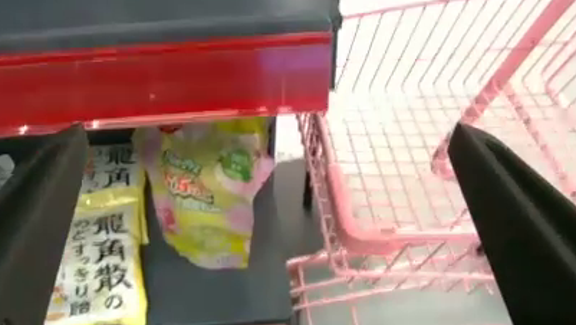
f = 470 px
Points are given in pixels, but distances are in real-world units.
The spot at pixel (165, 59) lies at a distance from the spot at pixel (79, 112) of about 0.05 m.
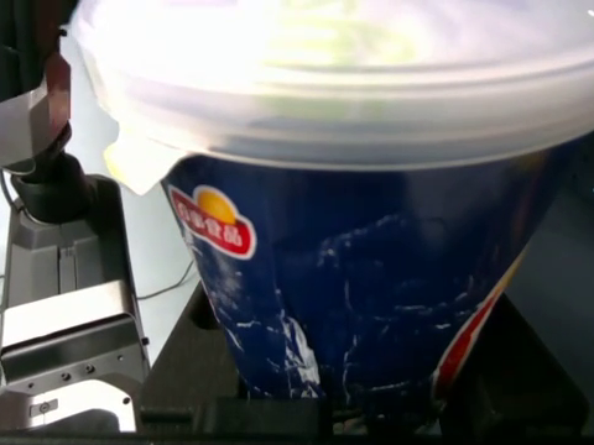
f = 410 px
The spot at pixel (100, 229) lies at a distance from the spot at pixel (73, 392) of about 0.22 m.
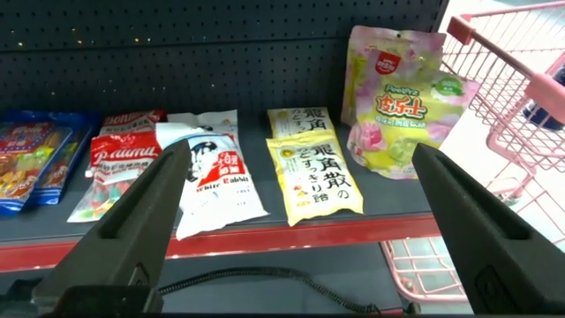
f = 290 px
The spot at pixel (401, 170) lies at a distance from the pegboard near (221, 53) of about 0.36 m.
